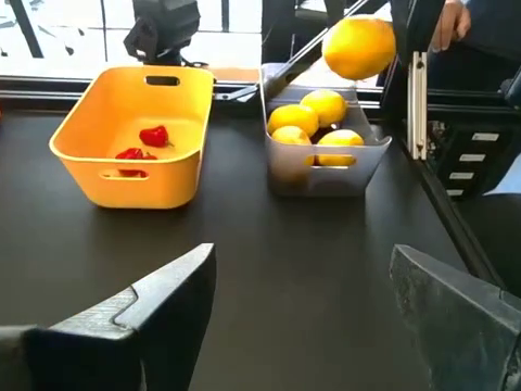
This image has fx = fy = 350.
[request] Sweeping a sheet leftward across the whole view, which ends up covered last: the yellow lemon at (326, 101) or the red pepper at (154, 136)?
[reply] the red pepper
[request] From the camera's view, which side of the red pepper at (154, 136) should you push, left or right, to slide it away from the yellow lemon?
[reply] right
